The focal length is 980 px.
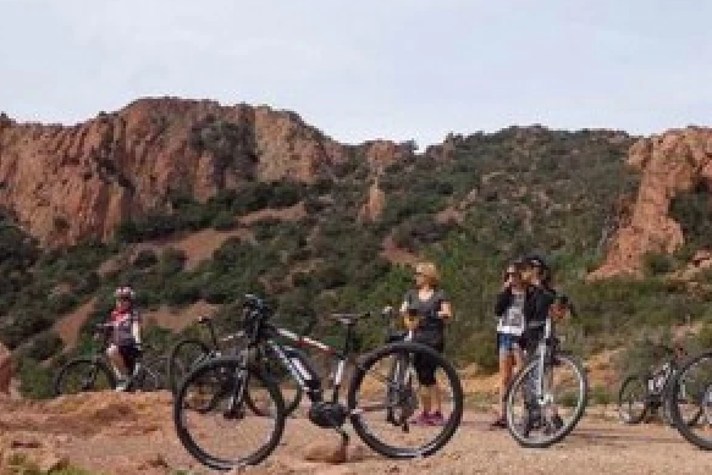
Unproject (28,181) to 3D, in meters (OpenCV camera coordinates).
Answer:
(-20.96, -3.59, 67.20)

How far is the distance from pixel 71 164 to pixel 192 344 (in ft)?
186

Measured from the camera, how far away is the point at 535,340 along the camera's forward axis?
816 centimetres

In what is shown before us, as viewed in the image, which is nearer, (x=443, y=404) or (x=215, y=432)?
(x=215, y=432)

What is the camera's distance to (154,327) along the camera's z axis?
1813 inches

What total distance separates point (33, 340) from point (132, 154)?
75.7ft

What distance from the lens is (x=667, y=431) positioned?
9638 millimetres

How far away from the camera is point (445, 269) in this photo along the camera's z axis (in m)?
43.6

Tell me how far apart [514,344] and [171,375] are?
5638 mm

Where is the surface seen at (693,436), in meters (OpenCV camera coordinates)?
(2.63, 1.56, 7.40)

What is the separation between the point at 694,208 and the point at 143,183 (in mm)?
45735

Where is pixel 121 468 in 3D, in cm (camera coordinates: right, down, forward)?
(-146, 146, 640)

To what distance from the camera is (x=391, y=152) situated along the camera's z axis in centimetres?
7447

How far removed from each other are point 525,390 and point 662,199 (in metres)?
23.7

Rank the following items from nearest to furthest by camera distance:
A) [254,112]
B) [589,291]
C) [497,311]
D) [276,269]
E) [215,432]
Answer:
[215,432] < [497,311] < [589,291] < [276,269] < [254,112]

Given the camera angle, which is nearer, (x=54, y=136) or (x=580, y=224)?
(x=580, y=224)

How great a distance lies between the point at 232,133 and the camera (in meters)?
73.7

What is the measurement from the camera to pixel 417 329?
8.52 metres

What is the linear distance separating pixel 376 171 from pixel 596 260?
3801 centimetres

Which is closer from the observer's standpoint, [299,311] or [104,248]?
[299,311]

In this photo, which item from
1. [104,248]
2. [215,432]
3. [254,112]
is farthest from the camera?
[254,112]

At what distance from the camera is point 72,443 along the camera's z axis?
794 cm

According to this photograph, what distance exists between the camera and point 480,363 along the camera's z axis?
22.6m
